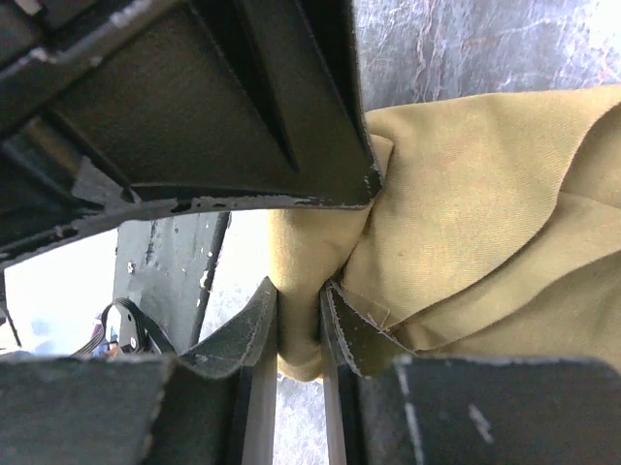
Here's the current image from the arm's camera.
Estimate how far the olive fabric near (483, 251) sits to the left or right of the gripper tips. Use a full sentence.
Centering the tool tip on the olive fabric calls for a sideways translation of 5.0 centimetres to the right.
The olive fabric is how far from the camera? Use a full sentence.
The camera is separated from the olive fabric by 10.4 centimetres.
